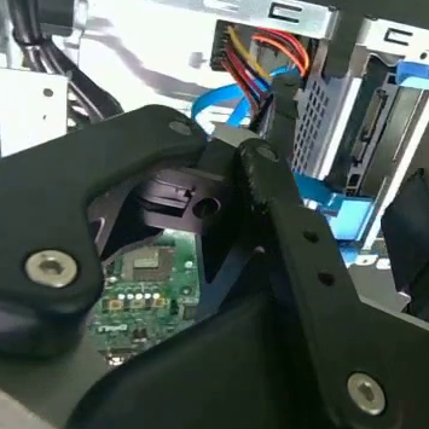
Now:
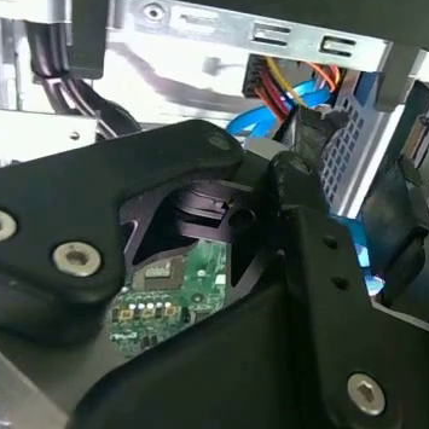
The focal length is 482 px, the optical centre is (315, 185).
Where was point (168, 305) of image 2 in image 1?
[157, 296]
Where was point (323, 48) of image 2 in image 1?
[272, 14]
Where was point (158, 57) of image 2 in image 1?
[145, 51]
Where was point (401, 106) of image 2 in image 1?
[358, 80]
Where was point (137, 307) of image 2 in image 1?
[126, 297]
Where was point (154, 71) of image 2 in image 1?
[140, 65]
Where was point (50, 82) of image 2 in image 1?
[28, 48]
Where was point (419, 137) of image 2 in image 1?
[377, 110]
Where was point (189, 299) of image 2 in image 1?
[177, 291]
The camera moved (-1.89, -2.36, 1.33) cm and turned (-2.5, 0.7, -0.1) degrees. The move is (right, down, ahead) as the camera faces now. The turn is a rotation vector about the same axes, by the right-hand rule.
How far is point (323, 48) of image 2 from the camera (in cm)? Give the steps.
In image 1: (272, 14)
Lens distortion: small
Without the rotation = (272, 14) rotated by (2.5, -0.7, 0.1) degrees = (266, -10)
Shift in y = -10 - 48 = -58 px
Pixels from centre = -10 - 185 = -195 px
Depth = (focal length · move down - pixels from centre · move ahead) / shift = (482 · (-2.36) - (-195) · 1.33) / (-58) = (-1137.52 - (-259.35)) / (-58) = -878.17 / (-58) = 15.1 cm
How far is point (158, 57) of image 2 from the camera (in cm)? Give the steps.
In image 1: (145, 51)
Lens distortion: small
Without the rotation = (145, 51) rotated by (2.5, -0.7, 0.1) degrees = (136, 27)
Shift in y = 27 - 57 = -30 px
Pixels from centre = 27 - 185 = -158 px
Depth = (focal length · move down - pixels from centre · move ahead) / shift = (482 · (-2.36) - (-158) · 1.33) / (-30) = (-1137.52 - (-210.14)) / (-30) = -927.38 / (-30) = 30.9 cm
